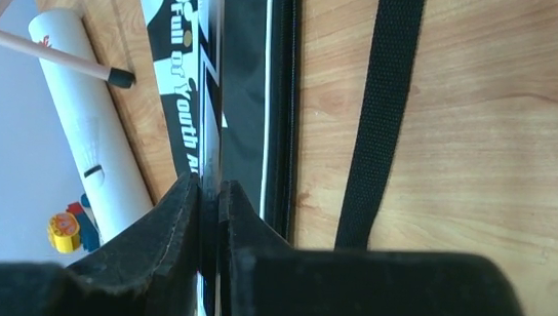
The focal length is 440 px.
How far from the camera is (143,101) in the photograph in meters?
0.451

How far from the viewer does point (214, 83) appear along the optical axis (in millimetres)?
114

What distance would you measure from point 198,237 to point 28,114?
2.544ft

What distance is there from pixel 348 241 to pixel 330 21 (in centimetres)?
12.5

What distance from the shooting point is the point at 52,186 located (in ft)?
2.488

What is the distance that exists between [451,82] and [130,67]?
0.355m

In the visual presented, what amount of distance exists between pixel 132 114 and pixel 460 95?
382mm

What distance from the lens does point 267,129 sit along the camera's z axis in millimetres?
268

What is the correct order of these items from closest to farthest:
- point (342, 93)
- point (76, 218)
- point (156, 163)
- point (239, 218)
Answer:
point (239, 218) → point (342, 93) → point (156, 163) → point (76, 218)

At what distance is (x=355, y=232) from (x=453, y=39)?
0.389 feet

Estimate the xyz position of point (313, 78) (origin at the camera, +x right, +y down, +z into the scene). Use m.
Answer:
(0.019, -0.045, 0.251)

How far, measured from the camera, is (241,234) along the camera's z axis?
0.091 meters

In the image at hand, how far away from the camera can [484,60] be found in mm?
177

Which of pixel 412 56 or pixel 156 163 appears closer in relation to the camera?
pixel 412 56

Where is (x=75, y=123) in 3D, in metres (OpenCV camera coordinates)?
(-0.232, -0.039, 0.478)

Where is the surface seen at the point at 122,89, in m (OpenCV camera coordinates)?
(-0.181, -0.079, 0.489)

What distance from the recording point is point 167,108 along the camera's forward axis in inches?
14.24

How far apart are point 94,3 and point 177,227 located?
480mm

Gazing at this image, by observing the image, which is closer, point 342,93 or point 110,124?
point 342,93

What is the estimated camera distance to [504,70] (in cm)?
17.3

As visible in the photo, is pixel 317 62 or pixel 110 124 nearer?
pixel 317 62

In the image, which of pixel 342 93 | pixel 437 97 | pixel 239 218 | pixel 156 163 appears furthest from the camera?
pixel 156 163

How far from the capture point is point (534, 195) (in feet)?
0.588
